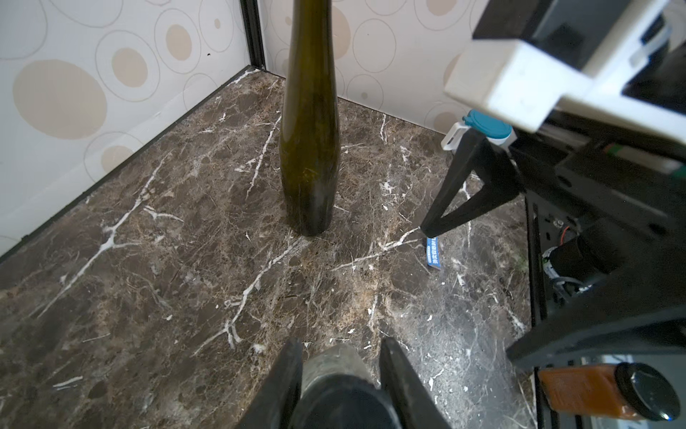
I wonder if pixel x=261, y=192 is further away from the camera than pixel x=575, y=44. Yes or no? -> yes
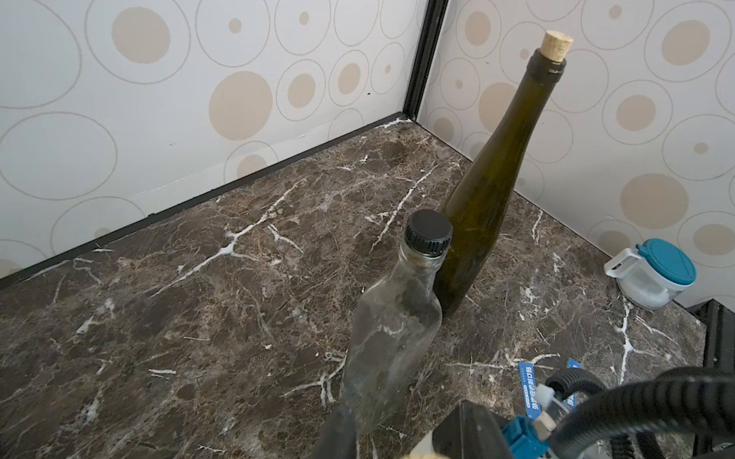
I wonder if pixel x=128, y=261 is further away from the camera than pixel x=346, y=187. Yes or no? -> no
